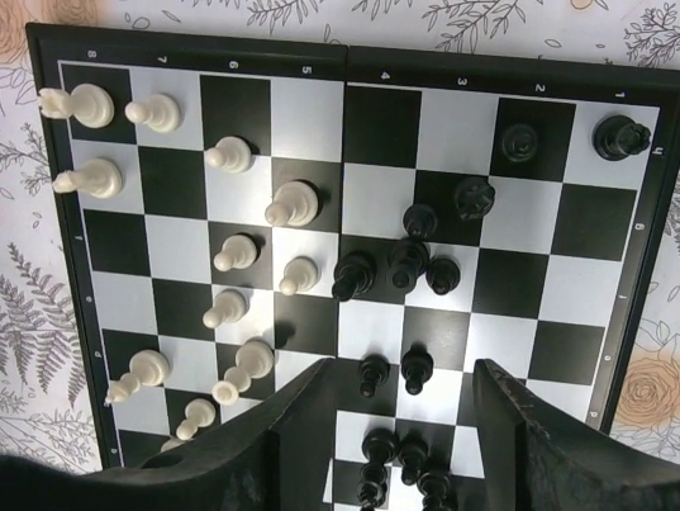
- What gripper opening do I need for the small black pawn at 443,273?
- It's about 1.6 cm across.
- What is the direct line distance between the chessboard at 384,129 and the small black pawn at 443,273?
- Roughly 6.7 cm in a straight line.
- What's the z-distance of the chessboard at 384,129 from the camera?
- Roughly 21.1 cm from the viewpoint.
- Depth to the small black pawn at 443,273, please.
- Roughly 22.2 cm from the viewpoint.
